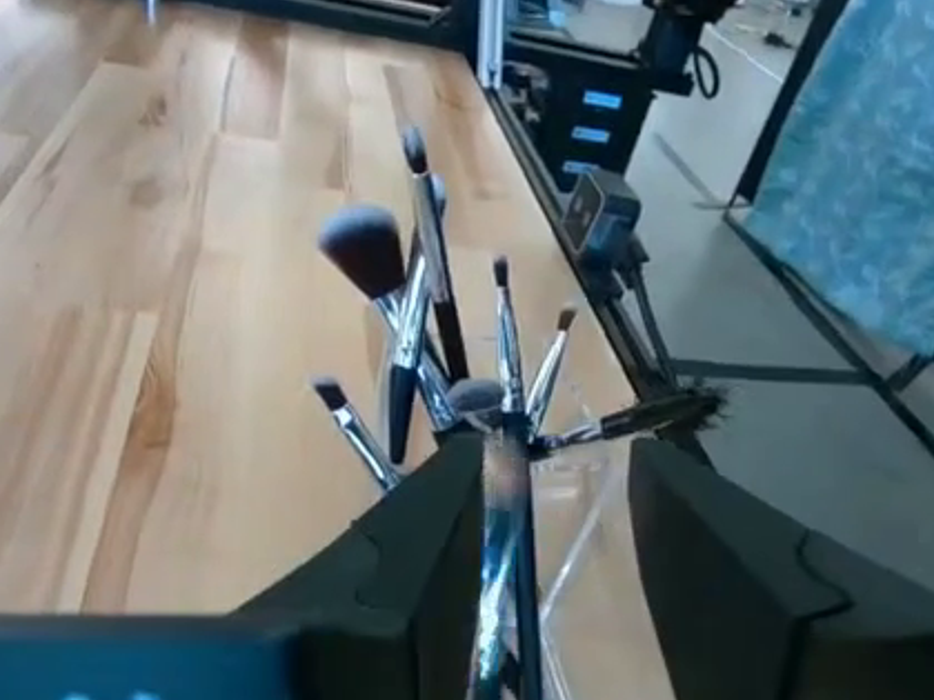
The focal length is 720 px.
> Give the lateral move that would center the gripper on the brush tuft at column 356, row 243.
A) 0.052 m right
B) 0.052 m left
B) 0.052 m left
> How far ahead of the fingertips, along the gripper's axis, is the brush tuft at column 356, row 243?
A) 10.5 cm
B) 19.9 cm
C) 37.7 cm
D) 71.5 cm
A) 10.5 cm
